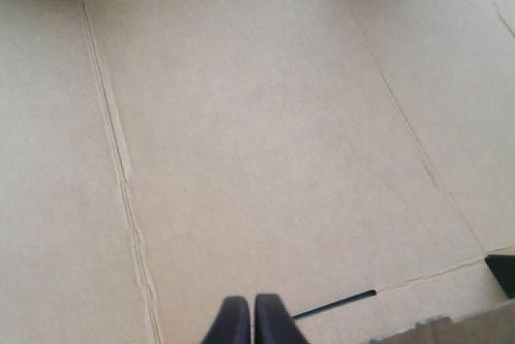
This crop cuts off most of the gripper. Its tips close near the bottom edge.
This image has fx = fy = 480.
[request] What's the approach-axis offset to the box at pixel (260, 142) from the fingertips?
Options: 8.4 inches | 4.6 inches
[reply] 8.4 inches
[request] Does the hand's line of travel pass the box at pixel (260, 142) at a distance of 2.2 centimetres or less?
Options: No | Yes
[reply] Yes
